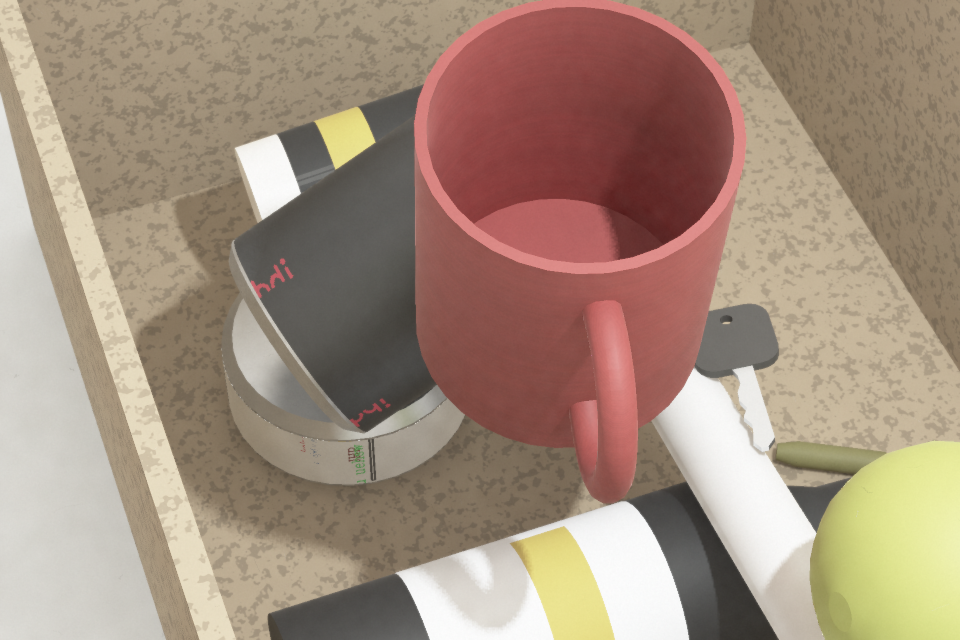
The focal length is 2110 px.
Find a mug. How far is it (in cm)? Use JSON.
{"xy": [574, 183], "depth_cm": 61.6}
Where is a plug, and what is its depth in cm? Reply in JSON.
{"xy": [825, 456], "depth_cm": 71.5}
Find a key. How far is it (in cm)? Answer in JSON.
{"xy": [741, 358], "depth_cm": 64.9}
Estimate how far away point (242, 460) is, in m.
0.724
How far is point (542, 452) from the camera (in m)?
0.726
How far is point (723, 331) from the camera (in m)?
0.659
